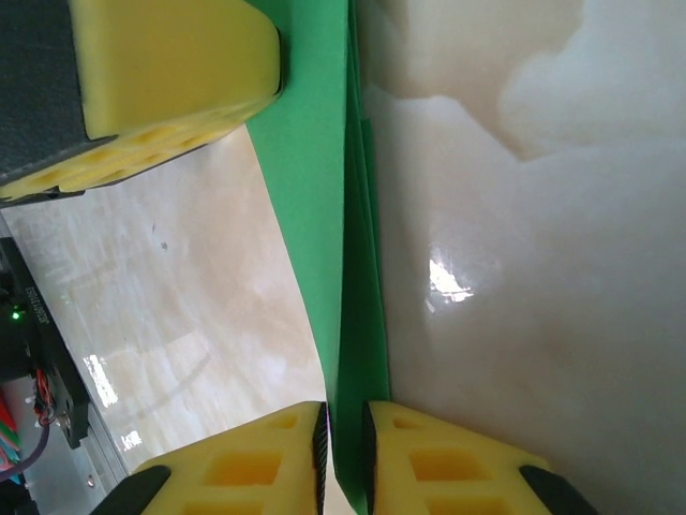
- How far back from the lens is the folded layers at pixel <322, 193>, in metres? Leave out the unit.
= 0.089
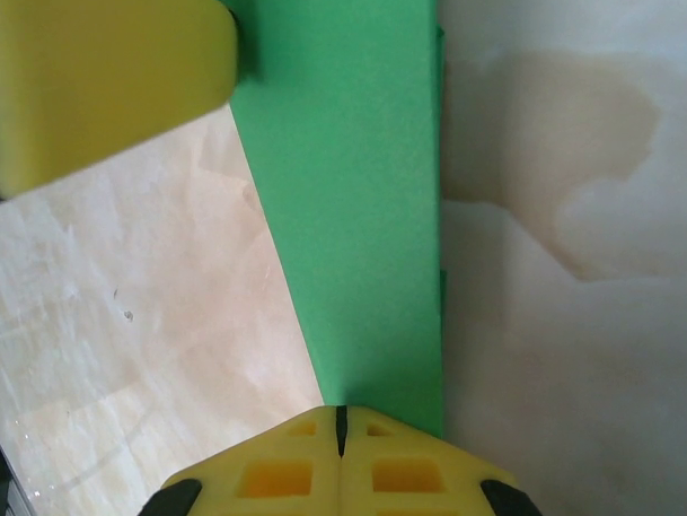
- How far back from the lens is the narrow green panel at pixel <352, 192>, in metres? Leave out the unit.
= 0.080
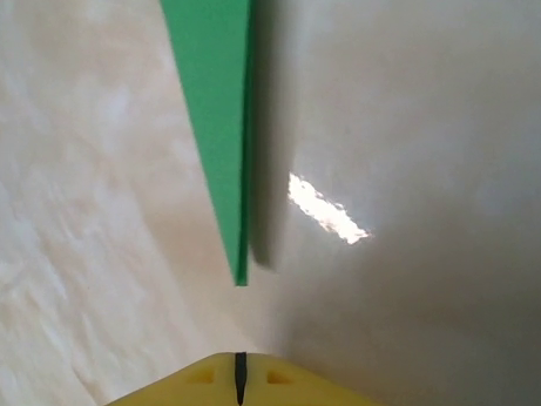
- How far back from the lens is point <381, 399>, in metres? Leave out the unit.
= 0.087
